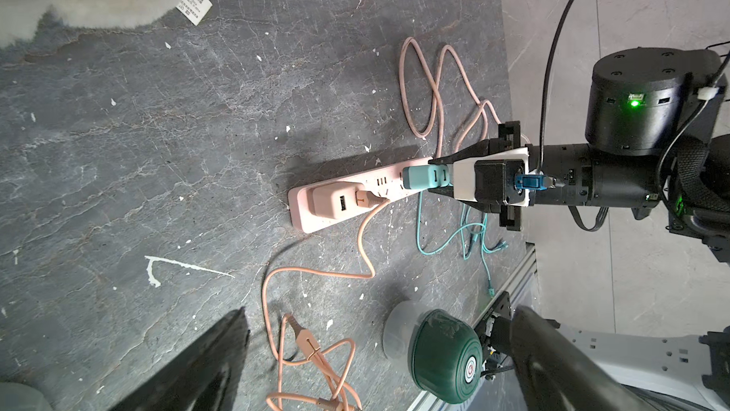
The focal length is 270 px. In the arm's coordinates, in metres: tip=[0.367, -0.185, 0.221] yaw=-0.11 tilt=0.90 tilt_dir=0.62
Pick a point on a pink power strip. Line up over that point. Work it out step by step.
Pink power strip: pixel (381, 179)
Going straight down, the gripper lands at: (225, 249)
Gap right in the image ≈ 0.166 m
Gap up in the image ≈ 0.063 m
Image right, in the arm's axes = (cos(yaw), sin(yaw)) = (cos(-0.11), sin(-0.11)) = (0.994, -0.110)
Image up, in the arm's axes = (-sin(yaw), cos(yaw)) = (0.110, 0.994)
Move = gap right × image right + gap up × image up = 0.166 × (0.994, -0.110) + 0.063 × (0.110, 0.994) = (0.172, 0.044) m
Goal = tip + move = (0.367, -0.185) + (0.172, 0.044) = (0.539, -0.141) m
Distance to move = √(0.172² + 0.044²) = 0.178 m
Lined up to begin with (within 0.02 m)? 0.178 ≥ 0.02, so no
